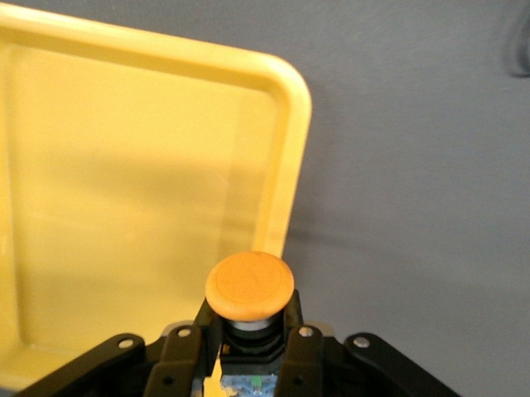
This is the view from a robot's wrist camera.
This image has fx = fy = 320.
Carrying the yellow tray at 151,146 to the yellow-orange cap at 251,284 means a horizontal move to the right in the frame.
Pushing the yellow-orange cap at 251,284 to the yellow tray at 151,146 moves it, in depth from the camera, farther
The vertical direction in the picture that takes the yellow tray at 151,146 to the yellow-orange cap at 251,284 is down.
